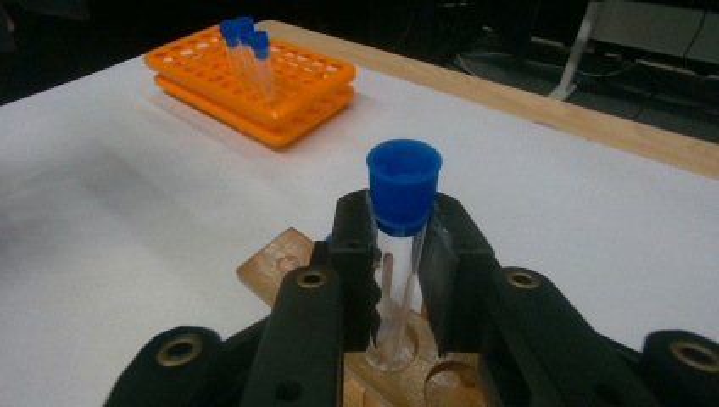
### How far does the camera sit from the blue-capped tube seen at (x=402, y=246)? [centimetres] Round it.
8

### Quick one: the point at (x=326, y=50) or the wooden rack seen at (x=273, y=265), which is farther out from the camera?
point at (x=326, y=50)

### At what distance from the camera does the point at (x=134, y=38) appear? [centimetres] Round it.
105

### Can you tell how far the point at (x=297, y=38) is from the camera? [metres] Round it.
0.63

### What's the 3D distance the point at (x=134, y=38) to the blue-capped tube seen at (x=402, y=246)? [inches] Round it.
50

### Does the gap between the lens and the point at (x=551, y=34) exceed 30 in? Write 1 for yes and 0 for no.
1

